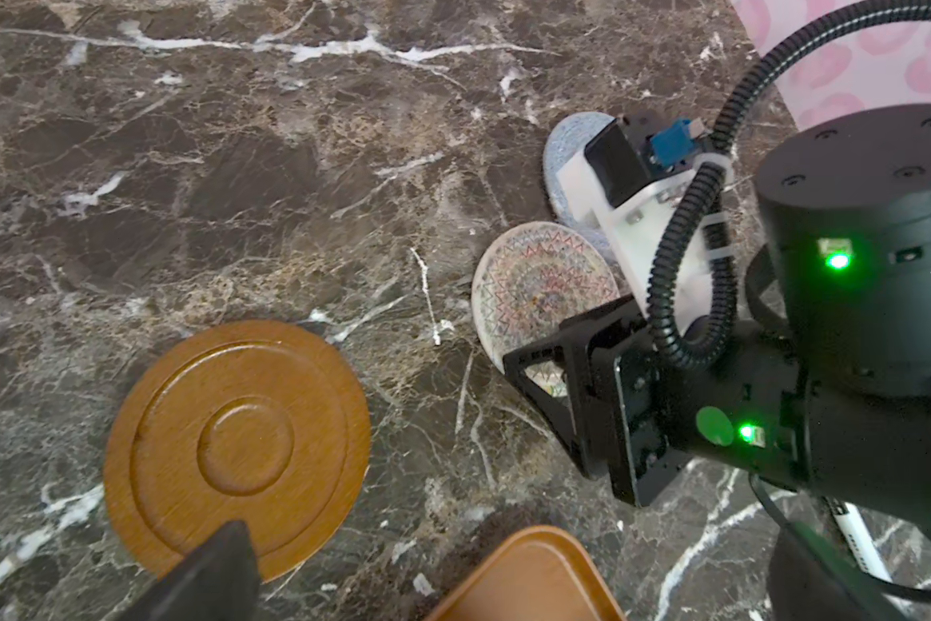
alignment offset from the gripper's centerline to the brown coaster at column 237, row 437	123 mm left, 99 mm down
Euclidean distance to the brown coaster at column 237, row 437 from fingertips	201 mm
